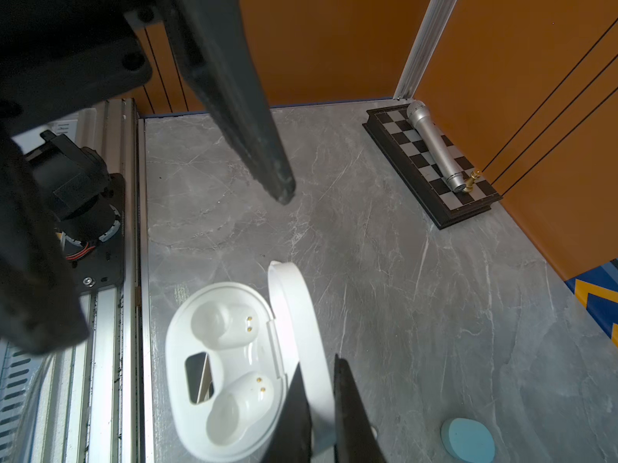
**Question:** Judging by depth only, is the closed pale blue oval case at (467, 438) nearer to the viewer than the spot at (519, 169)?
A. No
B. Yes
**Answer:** B

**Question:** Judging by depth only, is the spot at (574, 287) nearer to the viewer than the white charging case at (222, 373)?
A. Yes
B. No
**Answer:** B

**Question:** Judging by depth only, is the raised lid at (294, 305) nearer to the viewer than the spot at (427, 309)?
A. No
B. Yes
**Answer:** B

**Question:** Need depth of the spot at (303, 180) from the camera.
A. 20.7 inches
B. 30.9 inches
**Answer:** A

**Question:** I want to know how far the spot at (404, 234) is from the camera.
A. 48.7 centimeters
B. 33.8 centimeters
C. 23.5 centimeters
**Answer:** A

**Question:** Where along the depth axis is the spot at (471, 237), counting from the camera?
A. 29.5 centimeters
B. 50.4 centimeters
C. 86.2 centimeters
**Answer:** B

